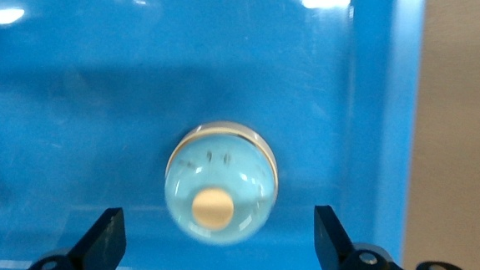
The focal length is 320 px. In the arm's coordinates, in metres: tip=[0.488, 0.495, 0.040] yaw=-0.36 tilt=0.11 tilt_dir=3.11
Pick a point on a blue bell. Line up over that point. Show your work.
Blue bell: pixel (220, 181)
Spot straight below the gripper: (219, 212)
Error right in the image: about 0.002 m
Error up in the image: about 0.019 m
Image right, in the arm's axes = (cos(yaw), sin(yaw)) = (cos(-0.36), sin(-0.36)) = (0.936, -0.352)
Image up, in the arm's axes = (-sin(yaw), cos(yaw)) = (0.352, 0.936)
Move = error right * image right + error up * image up = 0.002 * (0.936, -0.352) + 0.019 * (0.352, 0.936) = (0.009, 0.017) m
Goal = tip + move = (0.488, 0.495) + (0.009, 0.017) = (0.497, 0.512) m
Length of the move = sqrt(0.009^2 + 0.017^2) = 0.019 m
Lined up before the move (within 0.02 m)? 0.019 < 0.02, so yes
